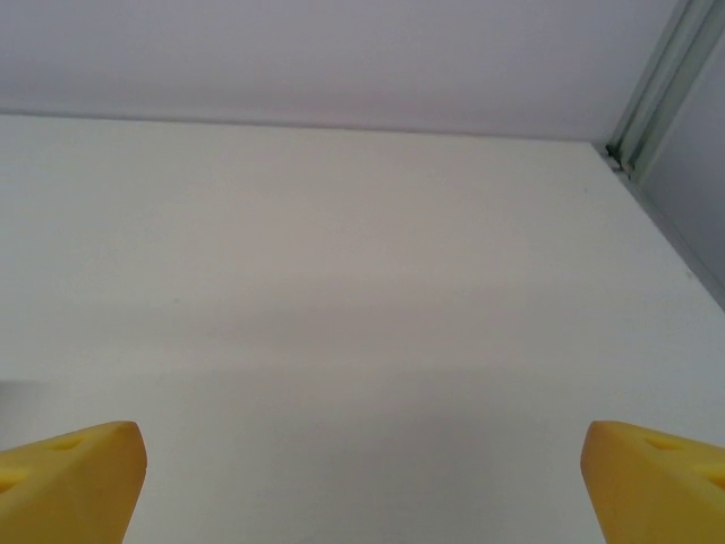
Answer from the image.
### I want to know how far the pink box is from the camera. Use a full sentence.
I can't see the pink box here.

### Locate the corner post and estimate the distance from the camera (centimetres).
[651, 95], 46.7 cm

